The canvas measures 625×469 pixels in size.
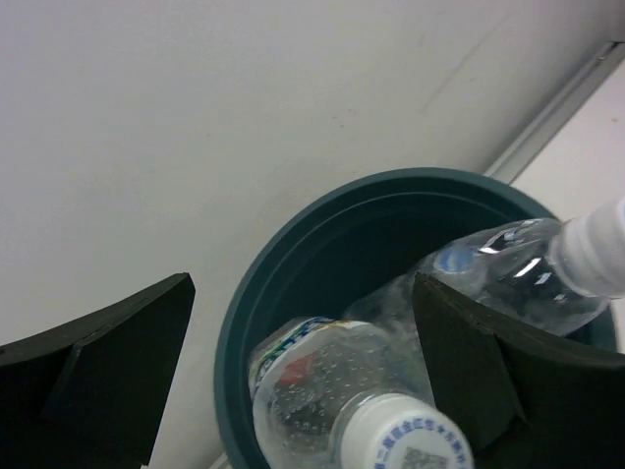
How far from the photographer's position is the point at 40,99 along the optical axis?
0.902 ft

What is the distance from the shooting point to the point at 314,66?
0.371 m

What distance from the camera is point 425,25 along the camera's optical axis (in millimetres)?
416

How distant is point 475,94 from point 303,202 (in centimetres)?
27.7

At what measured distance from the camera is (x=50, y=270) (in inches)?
12.92

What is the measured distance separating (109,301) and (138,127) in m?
0.168

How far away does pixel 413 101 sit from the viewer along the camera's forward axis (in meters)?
0.453

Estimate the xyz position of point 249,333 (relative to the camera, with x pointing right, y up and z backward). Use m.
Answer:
(-0.047, -0.074, -0.289)

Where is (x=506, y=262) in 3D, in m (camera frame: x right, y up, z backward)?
(0.084, -0.012, -0.165)

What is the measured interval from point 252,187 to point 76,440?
32.7 centimetres

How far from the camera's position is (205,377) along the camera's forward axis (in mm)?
473

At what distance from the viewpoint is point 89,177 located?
1.026 feet

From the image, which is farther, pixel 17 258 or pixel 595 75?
pixel 595 75

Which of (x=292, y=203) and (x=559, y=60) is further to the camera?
(x=559, y=60)

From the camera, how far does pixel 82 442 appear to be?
8.1 cm

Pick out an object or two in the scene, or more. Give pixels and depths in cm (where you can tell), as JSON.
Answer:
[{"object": "white-capped bottle", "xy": [332, 382]}, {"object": "bin", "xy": [239, 343], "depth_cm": 28.0}]

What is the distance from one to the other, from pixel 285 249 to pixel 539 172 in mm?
383

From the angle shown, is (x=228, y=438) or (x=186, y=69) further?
(x=186, y=69)
